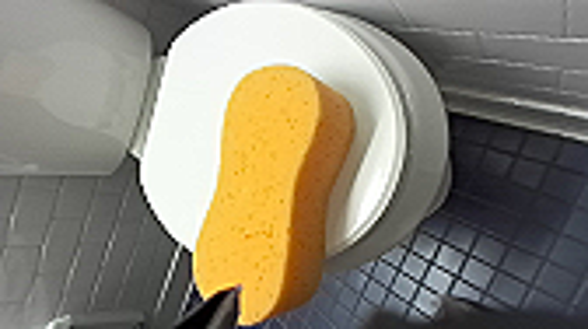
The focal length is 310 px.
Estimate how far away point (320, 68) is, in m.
0.33
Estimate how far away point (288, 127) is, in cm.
26.0
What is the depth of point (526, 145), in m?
0.57
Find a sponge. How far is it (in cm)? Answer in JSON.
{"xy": [288, 127], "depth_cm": 26.0}
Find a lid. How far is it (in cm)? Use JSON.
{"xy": [253, 36], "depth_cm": 41.6}
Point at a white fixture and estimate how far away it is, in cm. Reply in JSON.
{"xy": [78, 68], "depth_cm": 49.3}
